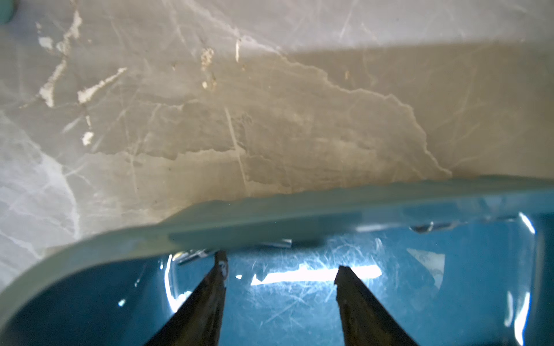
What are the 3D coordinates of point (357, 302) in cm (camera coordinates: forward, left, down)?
(6.9, -2.9, 4.5)

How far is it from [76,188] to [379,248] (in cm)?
17.1

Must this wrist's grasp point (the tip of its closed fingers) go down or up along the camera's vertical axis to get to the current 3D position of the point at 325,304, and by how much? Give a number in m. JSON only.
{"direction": "down", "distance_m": 0.026}

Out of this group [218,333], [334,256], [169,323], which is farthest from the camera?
[334,256]

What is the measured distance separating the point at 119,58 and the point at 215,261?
0.111 m

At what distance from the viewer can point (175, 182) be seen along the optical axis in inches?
4.13

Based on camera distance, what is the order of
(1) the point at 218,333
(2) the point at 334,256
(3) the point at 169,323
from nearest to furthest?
(3) the point at 169,323
(1) the point at 218,333
(2) the point at 334,256

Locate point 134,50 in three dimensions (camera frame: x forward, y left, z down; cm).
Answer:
(9.6, 7.1, -5.4)

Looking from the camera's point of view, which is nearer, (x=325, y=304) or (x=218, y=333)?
(x=218, y=333)

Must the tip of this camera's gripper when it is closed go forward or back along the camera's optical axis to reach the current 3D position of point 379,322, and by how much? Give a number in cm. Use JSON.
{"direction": "back", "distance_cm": 3.6}

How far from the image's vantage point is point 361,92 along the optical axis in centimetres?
10.1

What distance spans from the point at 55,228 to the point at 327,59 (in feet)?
0.559

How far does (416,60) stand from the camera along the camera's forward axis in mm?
99

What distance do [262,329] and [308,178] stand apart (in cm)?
9.0

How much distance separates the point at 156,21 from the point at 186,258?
11.5 centimetres

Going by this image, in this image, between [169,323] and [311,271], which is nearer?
[169,323]

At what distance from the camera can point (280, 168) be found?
10.5cm

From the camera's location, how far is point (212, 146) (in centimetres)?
10.2

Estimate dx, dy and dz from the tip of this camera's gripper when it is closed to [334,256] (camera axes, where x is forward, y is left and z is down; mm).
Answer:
(16, -32, -3)

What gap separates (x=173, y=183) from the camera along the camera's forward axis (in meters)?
0.105

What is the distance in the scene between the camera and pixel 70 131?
0.100 metres

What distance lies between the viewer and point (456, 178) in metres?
0.109

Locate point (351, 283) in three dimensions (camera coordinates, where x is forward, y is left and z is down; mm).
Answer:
(78, -30, 44)

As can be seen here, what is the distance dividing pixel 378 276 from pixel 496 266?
0.073 meters

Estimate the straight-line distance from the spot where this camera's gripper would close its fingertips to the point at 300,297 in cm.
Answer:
3.1

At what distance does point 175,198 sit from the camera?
0.106 meters

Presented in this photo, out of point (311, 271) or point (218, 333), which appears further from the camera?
point (311, 271)
